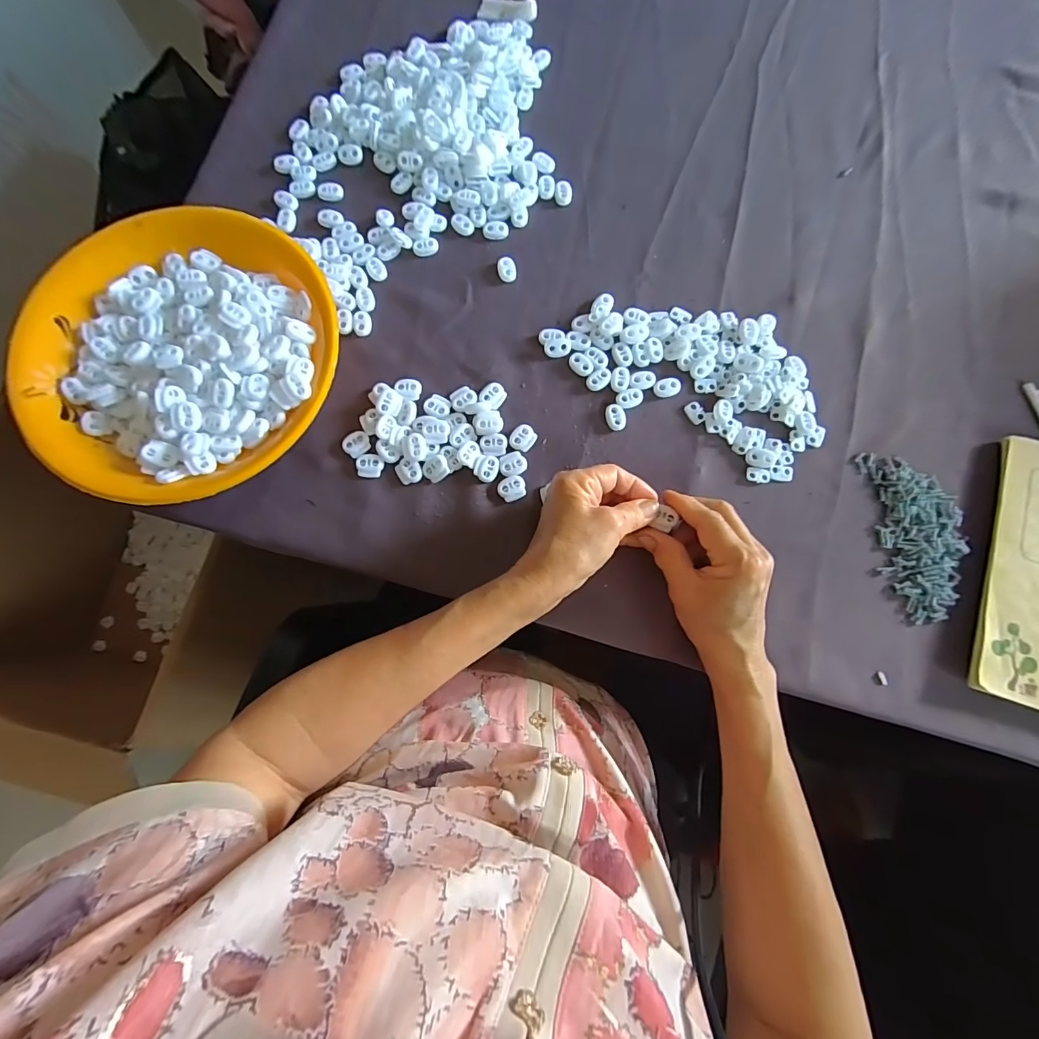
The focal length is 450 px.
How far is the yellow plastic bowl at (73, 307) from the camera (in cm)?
36.0
